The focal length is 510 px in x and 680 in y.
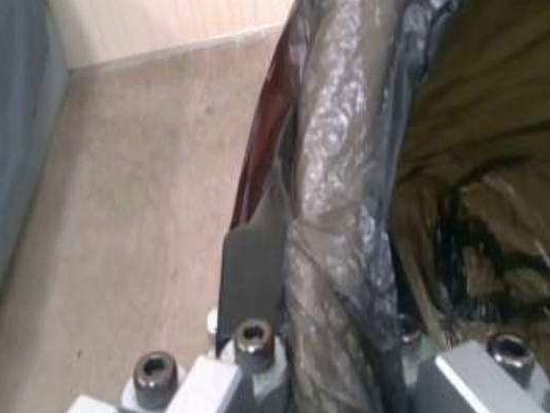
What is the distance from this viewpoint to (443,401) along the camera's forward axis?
0.09 m

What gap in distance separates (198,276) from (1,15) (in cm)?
43.6

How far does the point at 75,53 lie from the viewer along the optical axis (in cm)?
110.9

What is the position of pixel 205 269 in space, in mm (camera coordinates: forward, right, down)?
(766, -107, 72)

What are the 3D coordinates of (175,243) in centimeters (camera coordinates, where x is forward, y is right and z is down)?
(80.3, -16.0, 4.5)

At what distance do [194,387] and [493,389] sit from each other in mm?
50

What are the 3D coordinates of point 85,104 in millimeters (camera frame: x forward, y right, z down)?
(1056, -402, -161)

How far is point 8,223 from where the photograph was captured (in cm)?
75.4

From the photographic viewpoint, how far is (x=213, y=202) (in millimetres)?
844

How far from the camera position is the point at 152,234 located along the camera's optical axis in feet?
2.70

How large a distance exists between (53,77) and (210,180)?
404mm

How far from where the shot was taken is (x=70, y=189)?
909 millimetres

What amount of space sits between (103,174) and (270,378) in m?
0.88

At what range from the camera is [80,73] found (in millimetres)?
1125

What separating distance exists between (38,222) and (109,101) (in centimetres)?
26.4

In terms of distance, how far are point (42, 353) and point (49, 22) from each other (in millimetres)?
507

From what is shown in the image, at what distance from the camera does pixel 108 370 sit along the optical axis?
2.266 ft

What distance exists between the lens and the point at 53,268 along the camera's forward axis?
809 mm
